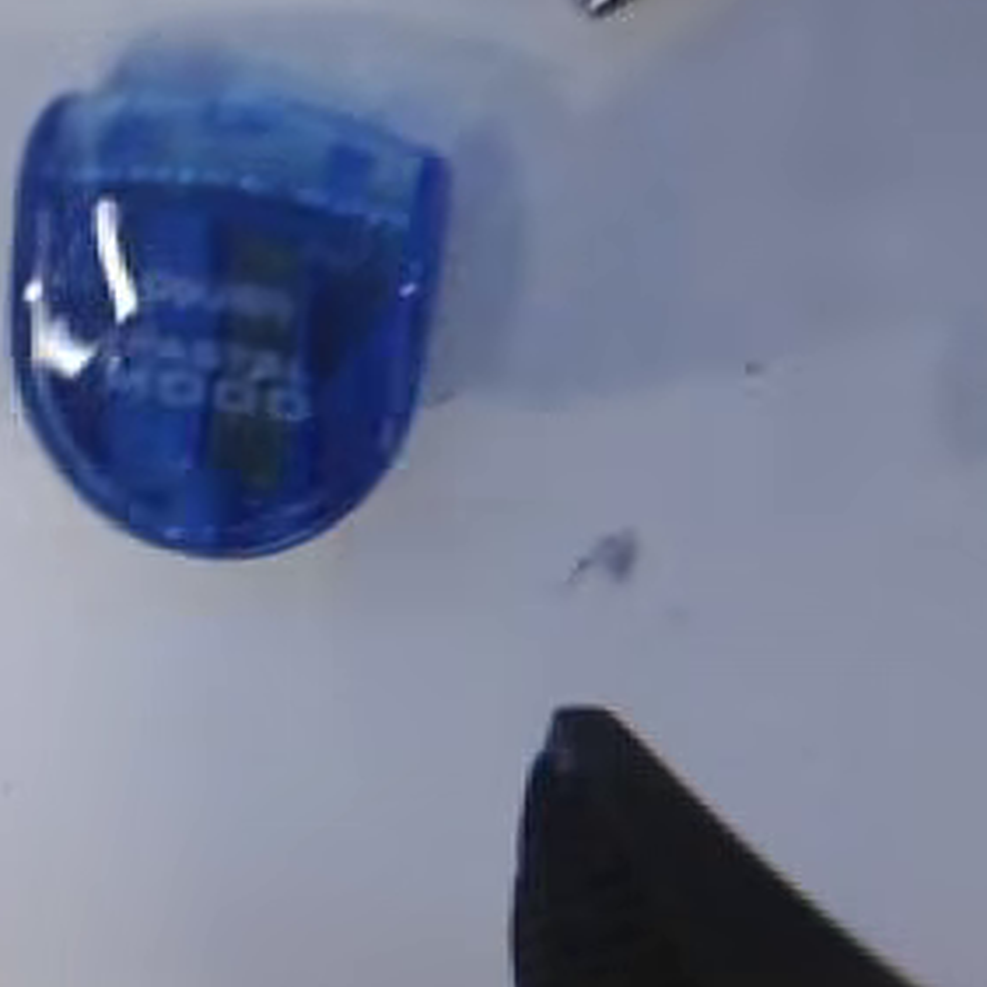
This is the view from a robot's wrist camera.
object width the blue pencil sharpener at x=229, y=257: 36 mm
